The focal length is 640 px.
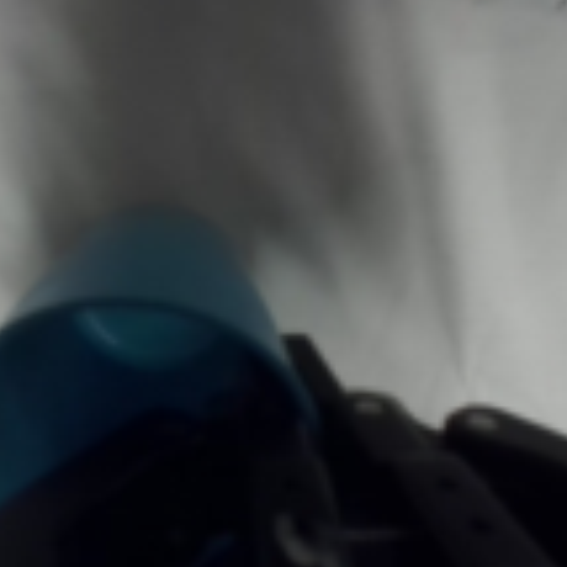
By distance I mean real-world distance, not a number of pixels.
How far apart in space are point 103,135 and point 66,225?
0.031 meters

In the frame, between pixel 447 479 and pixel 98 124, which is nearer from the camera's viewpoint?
pixel 447 479

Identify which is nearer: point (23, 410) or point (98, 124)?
point (23, 410)

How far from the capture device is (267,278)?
0.213 meters

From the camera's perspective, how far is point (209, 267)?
14.4 cm

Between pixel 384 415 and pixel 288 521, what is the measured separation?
39mm

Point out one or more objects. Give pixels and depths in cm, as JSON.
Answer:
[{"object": "blue cup", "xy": [119, 378], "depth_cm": 18.8}]

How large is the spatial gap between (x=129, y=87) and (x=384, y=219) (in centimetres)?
9.0

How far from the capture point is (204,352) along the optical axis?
0.200 m

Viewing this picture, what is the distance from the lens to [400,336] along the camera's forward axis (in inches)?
9.05

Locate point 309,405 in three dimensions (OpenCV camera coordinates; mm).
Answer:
(4, 23, 121)

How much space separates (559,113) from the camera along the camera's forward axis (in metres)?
0.211

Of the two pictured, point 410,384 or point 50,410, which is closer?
point 50,410

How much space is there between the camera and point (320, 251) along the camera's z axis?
0.213 meters

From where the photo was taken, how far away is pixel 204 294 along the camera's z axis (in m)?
0.125

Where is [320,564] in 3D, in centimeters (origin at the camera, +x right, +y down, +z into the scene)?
(0.4, 3.3, 7.8)

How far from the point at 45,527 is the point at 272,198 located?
0.447 ft

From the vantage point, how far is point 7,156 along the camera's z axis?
183mm
